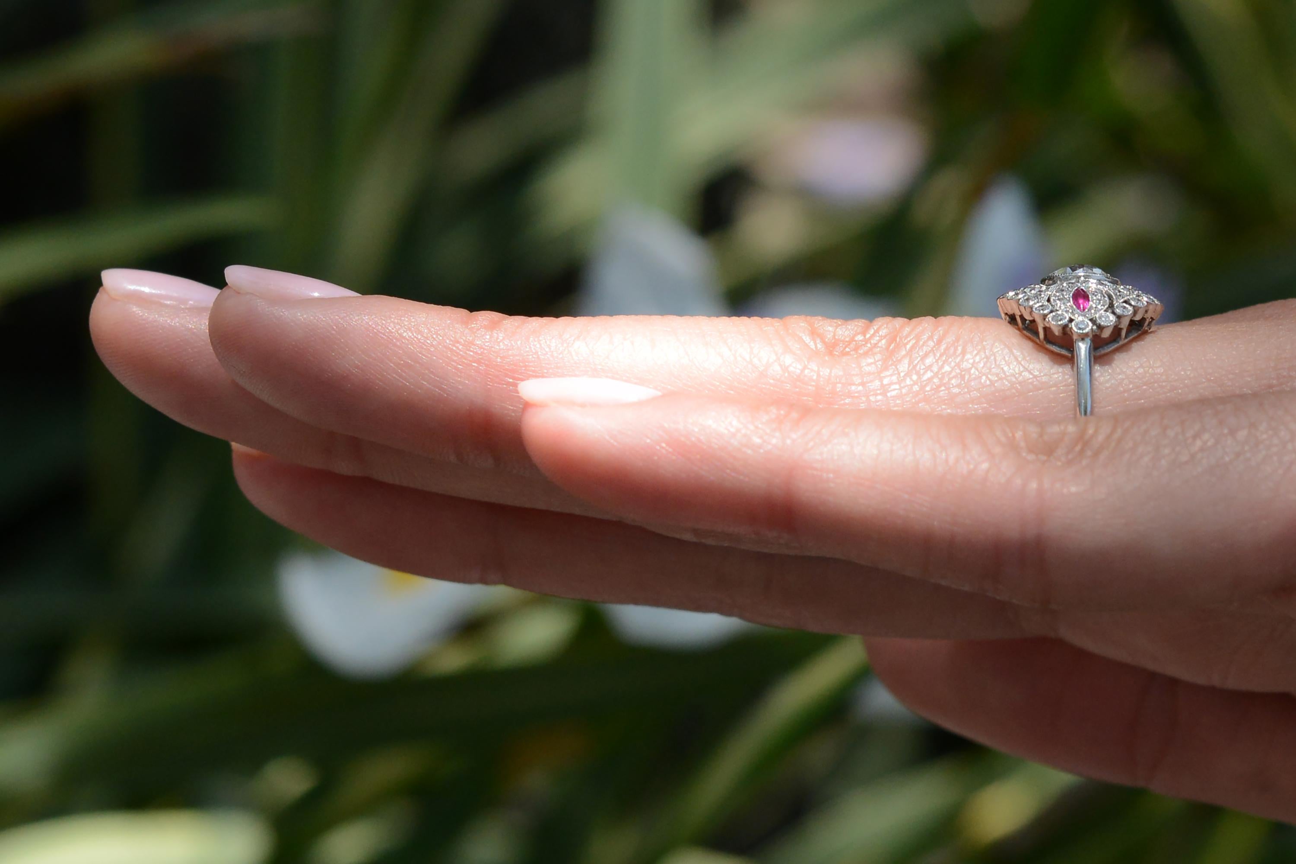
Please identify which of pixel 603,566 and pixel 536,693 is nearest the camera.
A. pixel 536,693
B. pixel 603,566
B

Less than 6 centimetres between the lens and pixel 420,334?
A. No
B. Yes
A

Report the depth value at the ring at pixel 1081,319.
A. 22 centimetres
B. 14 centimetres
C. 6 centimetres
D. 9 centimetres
B

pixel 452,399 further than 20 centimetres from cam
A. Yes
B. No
B

